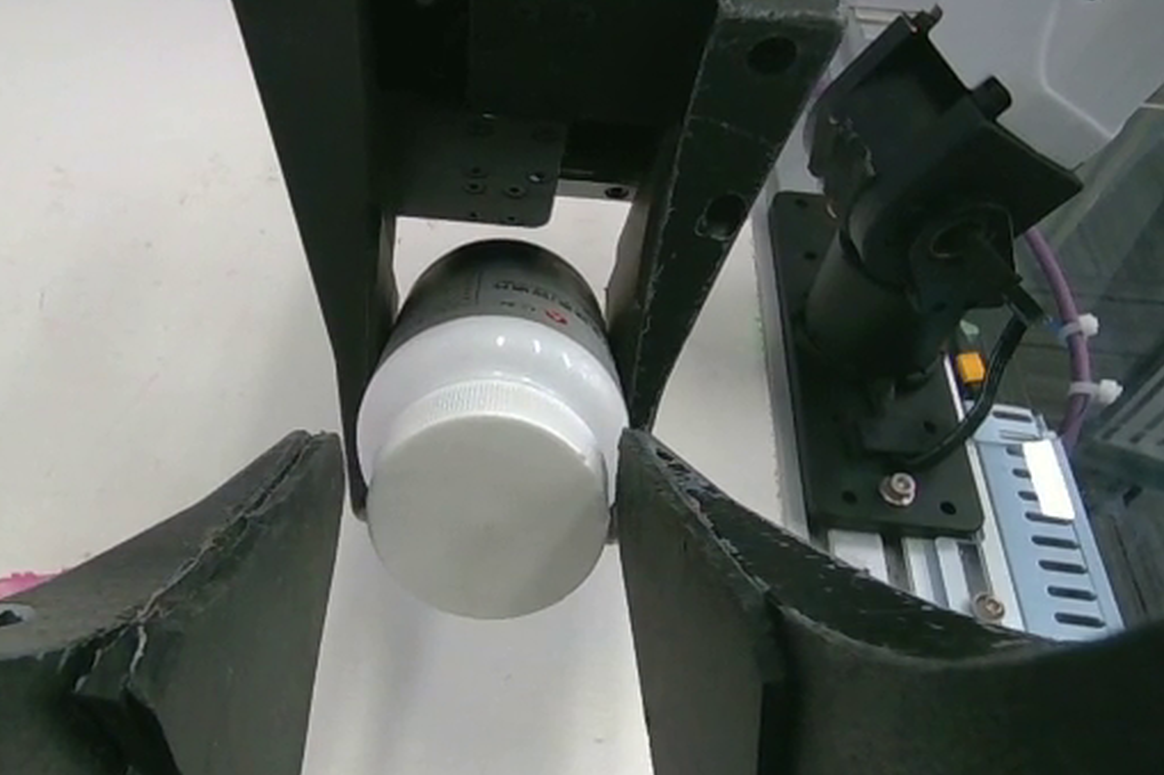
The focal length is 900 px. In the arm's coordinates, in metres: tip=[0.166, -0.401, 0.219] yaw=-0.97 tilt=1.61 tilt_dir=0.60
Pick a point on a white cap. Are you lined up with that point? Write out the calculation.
White cap: pixel (485, 501)
Going straight down, the gripper lands at: (474, 453)
Gap right in the picture ≈ 0.003 m
Gap up in the picture ≈ -0.010 m
Picture right, in the arm's axes = (cos(yaw), sin(yaw)) = (cos(-0.97), sin(-0.97)) = (0.565, -0.825)
Picture up, in the arm's axes = (-sin(yaw), cos(yaw)) = (0.825, 0.565)
Move = gap right × picture right + gap up × picture up = 0.003 × (0.565, -0.825) + (-0.010) × (0.825, 0.565) = (-0.007, -0.008) m
Target = tip + move = (0.166, -0.401) + (-0.007, -0.008) = (0.159, -0.409) m
Length of the move = √((-0.007)² + (-0.008)²) = 0.011 m
Lined up (within 0.02 m)? 0.011 < 0.02, so yes
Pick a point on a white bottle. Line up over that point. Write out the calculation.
White bottle: pixel (490, 421)
Going straight down, the gripper lands at: (474, 453)
Gap right in the picture ≈ 0.003 m
Gap up in the picture ≈ -0.004 m
Picture right, in the arm's axes = (cos(yaw), sin(yaw)) = (cos(-0.97), sin(-0.97)) = (0.565, -0.825)
Picture up, in the arm's axes = (-sin(yaw), cos(yaw)) = (0.825, 0.565)
Move = gap right × picture right + gap up × picture up = 0.003 × (0.565, -0.825) + (-0.004) × (0.825, 0.565) = (-0.002, -0.005) m
Target = tip + move = (0.166, -0.401) + (-0.002, -0.005) = (0.164, -0.406) m
Length of the move = √((-0.002)² + (-0.005)²) = 0.005 m
Already lined up (within 0.02 m)? 0.005 < 0.02, so yes
